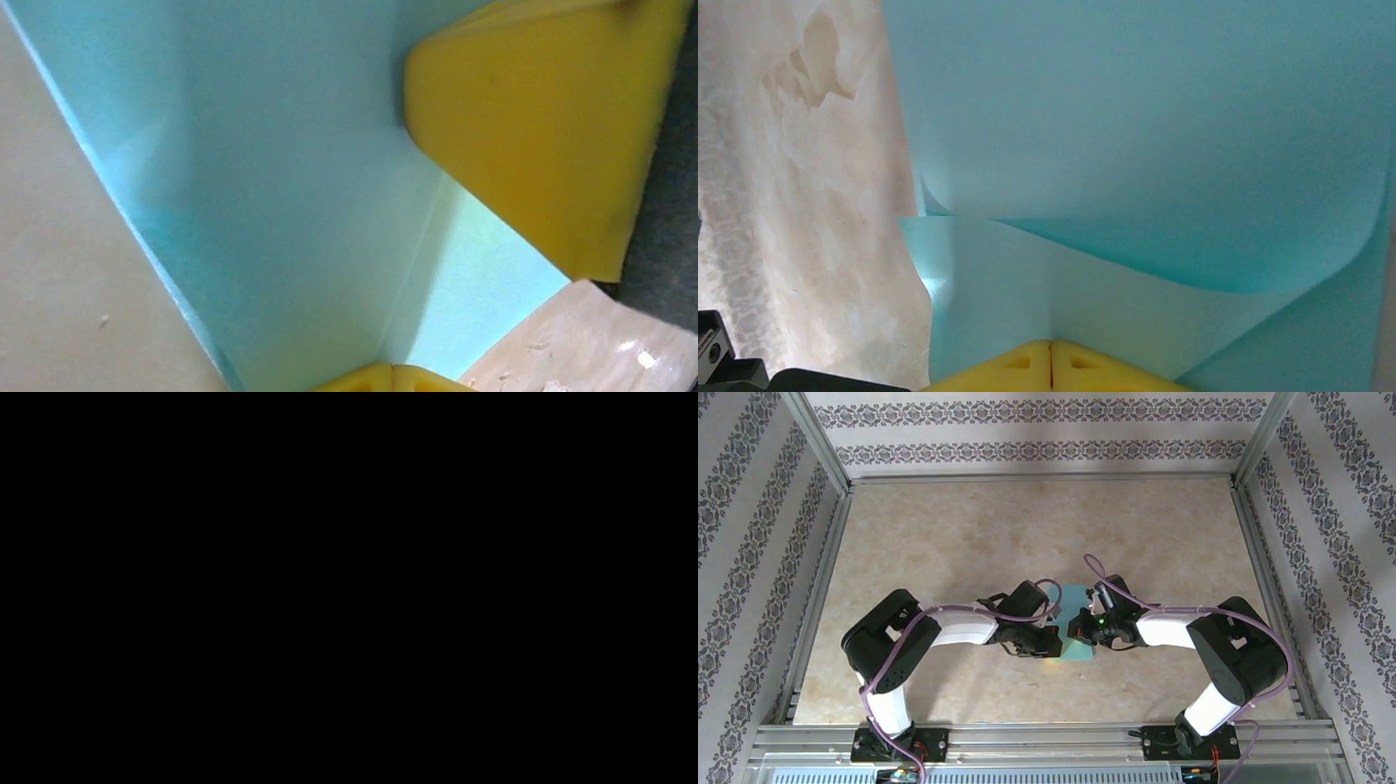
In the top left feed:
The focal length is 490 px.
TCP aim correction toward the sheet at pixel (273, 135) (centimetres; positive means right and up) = (-1.6, +5.3)
